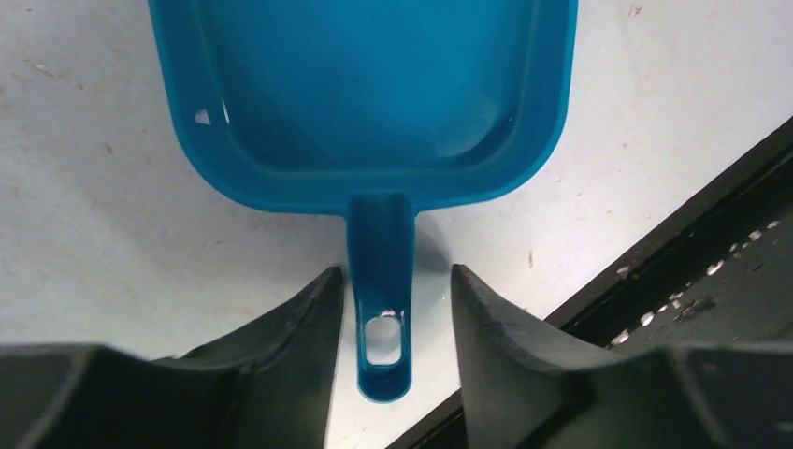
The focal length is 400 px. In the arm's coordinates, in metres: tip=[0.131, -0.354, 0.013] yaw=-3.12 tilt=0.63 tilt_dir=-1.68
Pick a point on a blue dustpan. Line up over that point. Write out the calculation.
Blue dustpan: pixel (370, 111)
Where the gripper would land: (394, 273)
Gap right in the picture ~ -0.008 m
Gap up in the picture ~ 0.058 m
Picture right, in the arm's axes = (cos(yaw), sin(yaw)) = (cos(-3.12), sin(-3.12)) = (-1.000, -0.022)
Picture up, in the arm's axes = (-sin(yaw), cos(yaw)) = (0.022, -1.000)
Move = gap right * picture right + gap up * picture up = -0.008 * (-1.000, -0.022) + 0.058 * (0.022, -1.000) = (0.009, -0.058) m
Target = tip + move = (0.131, -0.354) + (0.009, -0.058) = (0.140, -0.412) m
Length of the move = sqrt(0.009**2 + (-0.058)**2) = 0.059 m
Lined up before the move (within 0.02 m)? 0.059 >= 0.02, so no
